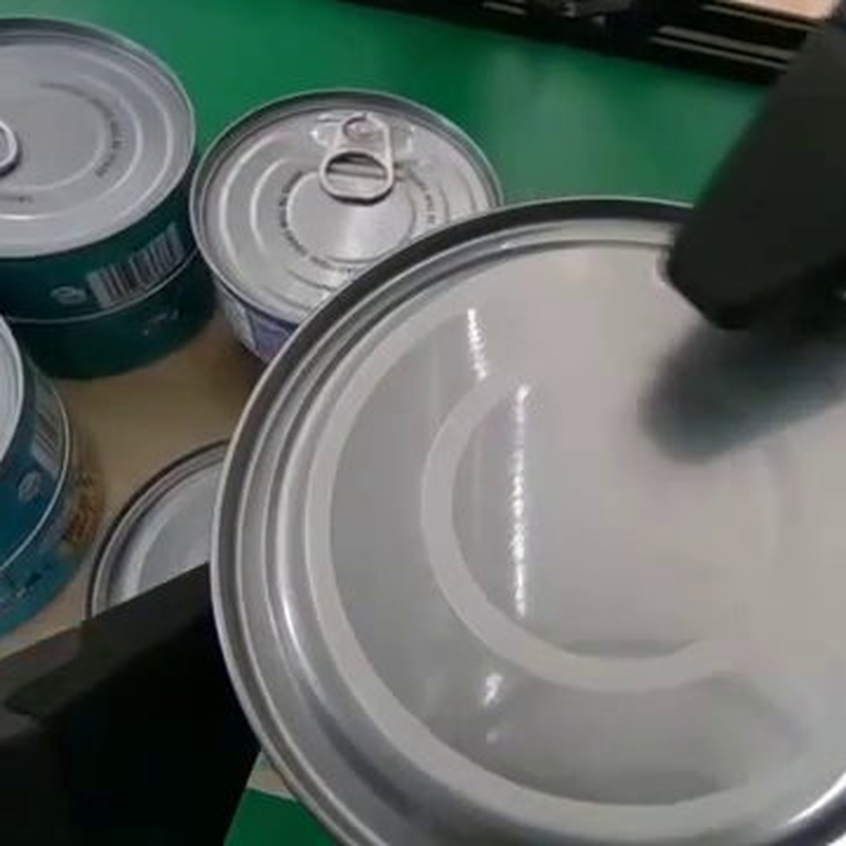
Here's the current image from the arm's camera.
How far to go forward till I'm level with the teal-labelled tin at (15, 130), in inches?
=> 4.8 in
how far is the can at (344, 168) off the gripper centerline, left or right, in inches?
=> left 2.5 in
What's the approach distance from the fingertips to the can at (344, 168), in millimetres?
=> 136 mm
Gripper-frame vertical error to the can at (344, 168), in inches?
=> up 2.0 in
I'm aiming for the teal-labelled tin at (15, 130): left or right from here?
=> left
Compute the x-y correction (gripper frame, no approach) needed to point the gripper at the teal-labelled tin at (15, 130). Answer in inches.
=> left 5.9 in / up 2.5 in
